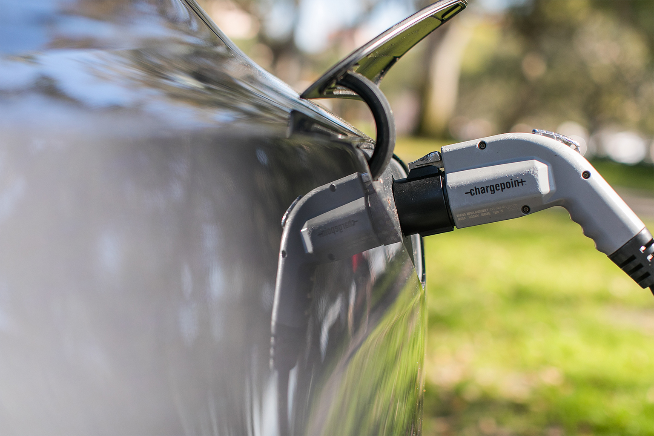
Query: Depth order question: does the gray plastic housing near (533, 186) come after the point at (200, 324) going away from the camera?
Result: yep
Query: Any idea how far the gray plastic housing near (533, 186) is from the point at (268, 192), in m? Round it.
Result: 0.20
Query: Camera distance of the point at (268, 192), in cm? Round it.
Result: 47
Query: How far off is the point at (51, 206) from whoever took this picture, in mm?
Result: 436
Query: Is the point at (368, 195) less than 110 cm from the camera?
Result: yep
